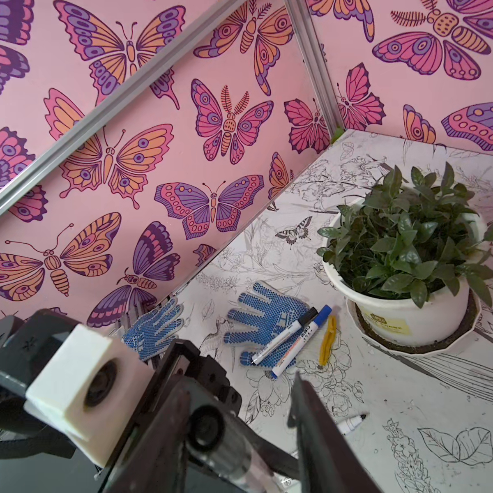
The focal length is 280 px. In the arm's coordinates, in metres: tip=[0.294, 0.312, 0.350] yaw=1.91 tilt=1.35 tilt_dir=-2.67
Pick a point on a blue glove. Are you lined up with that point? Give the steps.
Blue glove: at (264, 325)
Spot straight below the gripper: below the picture
Error right in the picture ≈ -0.133 m
Error up in the picture ≈ 0.247 m
Picture right, in the arm's axes = (cos(yaw), sin(yaw)) = (cos(1.91), sin(1.91)) = (-0.333, 0.943)
Picture up, in the arm's axes = (-sin(yaw), cos(yaw)) = (-0.943, -0.333)
Move = error right × picture right + error up × picture up = -0.133 × (-0.333, 0.943) + 0.247 × (-0.943, -0.333) = (-0.189, -0.208) m
Target = tip + move = (0.294, 0.312) + (-0.189, -0.208) = (0.105, 0.104) m
Length of the move = √((-0.189)² + (-0.208)²) = 0.281 m
Lined up (within 0.02 m)? 0.281 ≥ 0.02, so no
